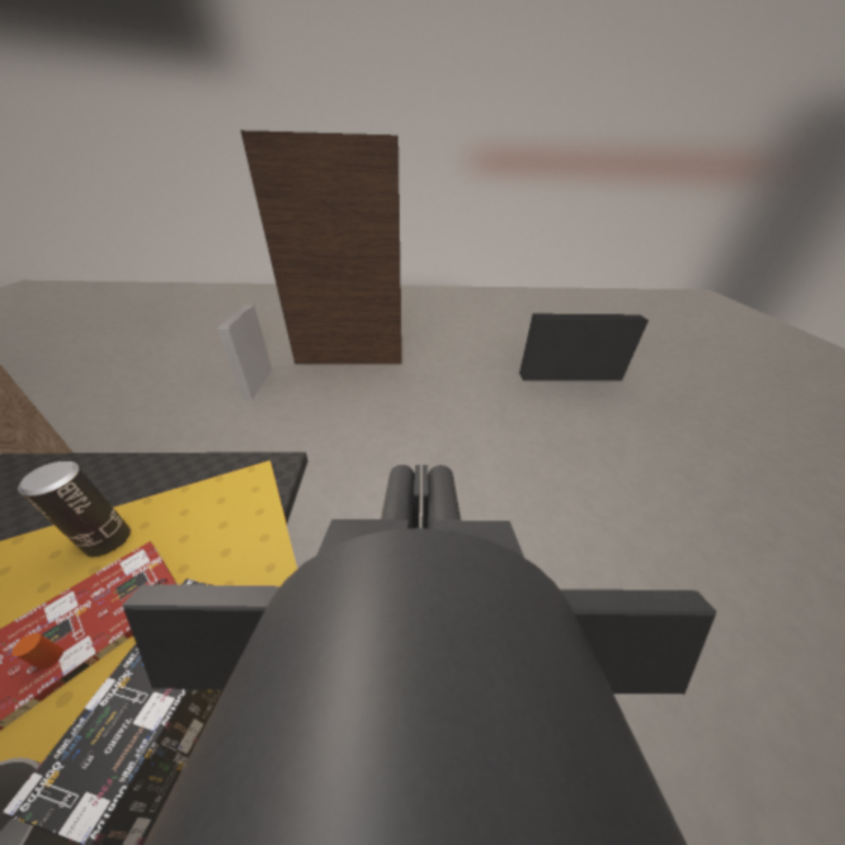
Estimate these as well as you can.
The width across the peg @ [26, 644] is 2 centimetres.
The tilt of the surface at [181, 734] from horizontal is 90 degrees.
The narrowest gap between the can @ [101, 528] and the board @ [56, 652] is 3 centimetres.
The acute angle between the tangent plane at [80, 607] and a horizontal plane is 0 degrees.
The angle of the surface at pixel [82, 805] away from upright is 90 degrees.
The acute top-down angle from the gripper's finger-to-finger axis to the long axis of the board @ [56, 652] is 50 degrees.
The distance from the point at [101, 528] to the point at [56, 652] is 14 centimetres.
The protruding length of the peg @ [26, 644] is 4 centimetres.
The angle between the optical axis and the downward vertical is 52 degrees.
